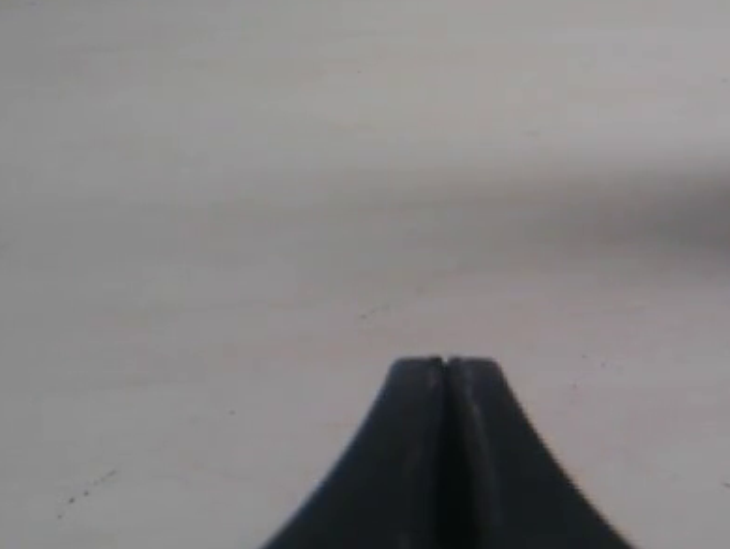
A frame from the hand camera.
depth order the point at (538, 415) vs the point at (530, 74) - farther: point at (530, 74)
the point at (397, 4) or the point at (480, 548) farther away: point at (397, 4)
